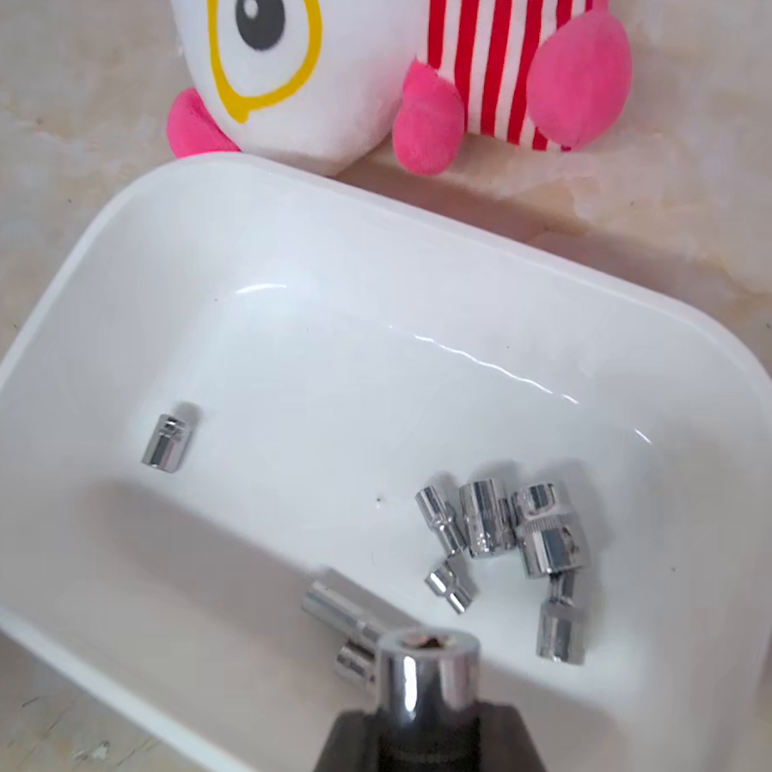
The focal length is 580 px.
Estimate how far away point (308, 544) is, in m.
0.23
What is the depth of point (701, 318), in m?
0.17
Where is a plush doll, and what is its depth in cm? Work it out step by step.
Pixel: (356, 28)
Opposite edges: (182, 46), (628, 46)
Size in pixels = 628 - 182 = 446 px
True size ≈ 17.9 cm
Depth = focal length × true size / size in pixels = 580 × 17.9 / 446 = 23.3 cm
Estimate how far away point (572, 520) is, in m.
0.20
